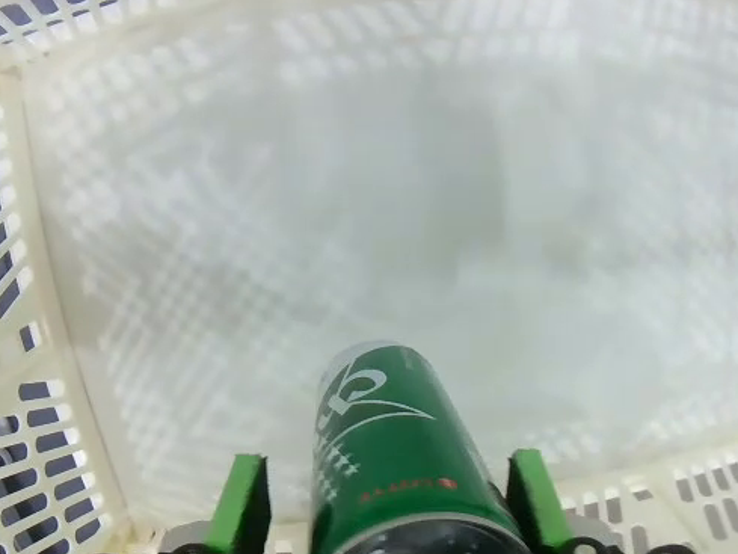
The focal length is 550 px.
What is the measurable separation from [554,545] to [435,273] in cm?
13.9

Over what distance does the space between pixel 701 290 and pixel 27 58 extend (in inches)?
12.43

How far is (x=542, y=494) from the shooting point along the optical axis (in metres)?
0.113

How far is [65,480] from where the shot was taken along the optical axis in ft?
0.645

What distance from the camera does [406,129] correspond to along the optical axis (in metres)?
0.209

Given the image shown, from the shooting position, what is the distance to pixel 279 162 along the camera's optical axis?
21.0 centimetres

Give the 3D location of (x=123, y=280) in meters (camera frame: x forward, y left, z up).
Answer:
(0.217, 0.104, 0.000)

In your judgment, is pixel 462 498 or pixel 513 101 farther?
pixel 513 101

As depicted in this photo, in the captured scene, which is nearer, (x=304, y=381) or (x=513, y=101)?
(x=513, y=101)

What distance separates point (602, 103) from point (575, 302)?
0.086 m

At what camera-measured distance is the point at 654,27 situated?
0.200m

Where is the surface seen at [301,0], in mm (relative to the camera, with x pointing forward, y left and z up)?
(194, 25, 108)

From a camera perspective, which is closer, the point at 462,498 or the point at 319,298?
the point at 462,498

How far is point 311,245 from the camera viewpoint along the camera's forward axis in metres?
0.218

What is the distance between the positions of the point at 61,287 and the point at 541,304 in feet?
0.682

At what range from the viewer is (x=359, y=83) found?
0.204 m

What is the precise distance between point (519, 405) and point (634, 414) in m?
0.061

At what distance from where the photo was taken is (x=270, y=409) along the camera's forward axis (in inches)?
9.07

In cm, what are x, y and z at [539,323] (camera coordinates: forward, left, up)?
(22.7, -7.3, -1.9)

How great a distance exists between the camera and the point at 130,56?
196 millimetres
